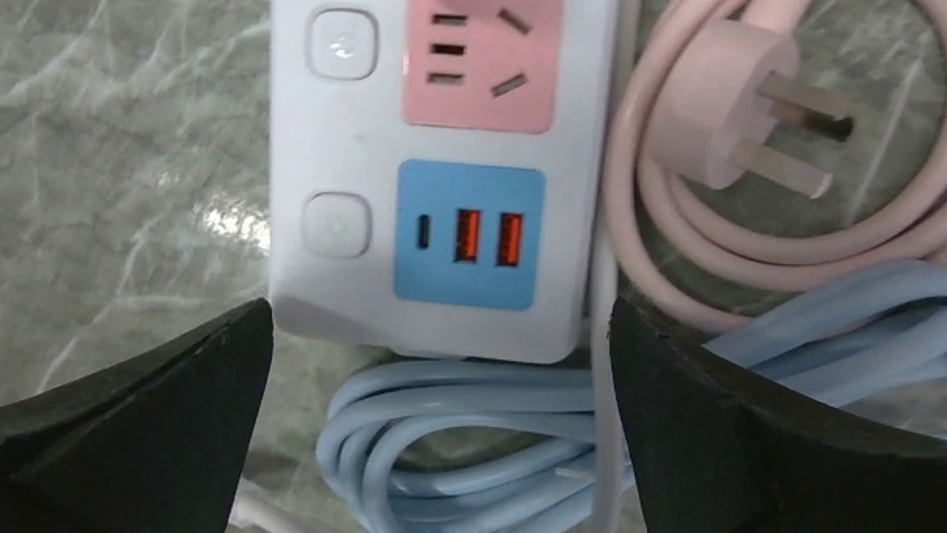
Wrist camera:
Suppose a pointer is wrongly resting on the plug seen at (x=733, y=86) instead of the power strip seen at (x=438, y=118). To fix it, should it slide left or right in the picture? Answer: Left
If the power strip seen at (x=438, y=118) slides left in the image, does the sideways gap between it and the plug seen at (x=733, y=86) get smaller? Answer: No
